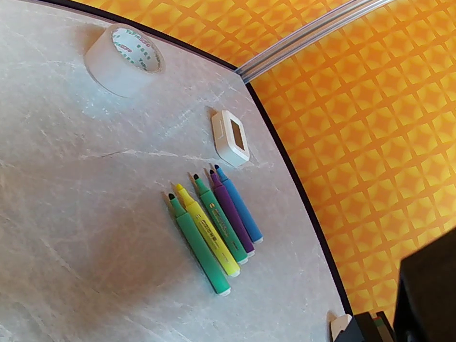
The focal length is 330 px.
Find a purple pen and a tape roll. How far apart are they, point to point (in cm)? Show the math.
Purple pen: at (223, 197), depth ≈ 41.0 cm
Tape roll: at (124, 61), depth ≈ 30.9 cm
Offset in the image plane ≈ 17.8 cm
Depth offset = 41.0 − 30.9 = 10.1 cm
Straight-line distance = √(offset in the image plane² + depth offset²) = √(17.8² + 10.1²) = 20.5 cm
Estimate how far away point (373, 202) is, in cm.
66.5
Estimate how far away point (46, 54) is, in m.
0.283
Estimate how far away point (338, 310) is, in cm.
62.3
